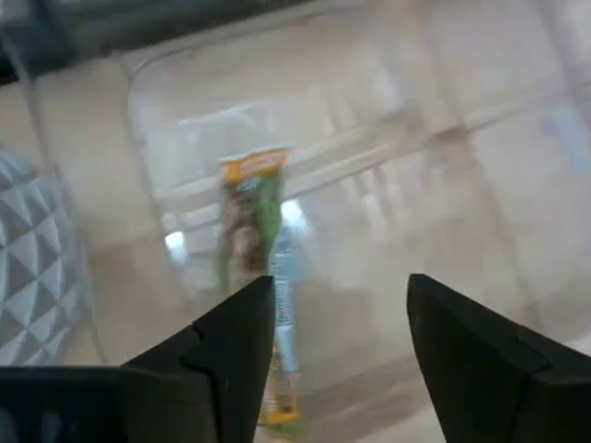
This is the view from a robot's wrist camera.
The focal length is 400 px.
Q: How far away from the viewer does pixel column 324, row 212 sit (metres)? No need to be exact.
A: 0.21
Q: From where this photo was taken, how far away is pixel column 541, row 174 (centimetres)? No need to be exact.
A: 22
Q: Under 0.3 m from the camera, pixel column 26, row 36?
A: yes
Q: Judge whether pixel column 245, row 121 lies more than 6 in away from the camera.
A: yes
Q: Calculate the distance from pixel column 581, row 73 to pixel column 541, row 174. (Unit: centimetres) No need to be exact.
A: 7
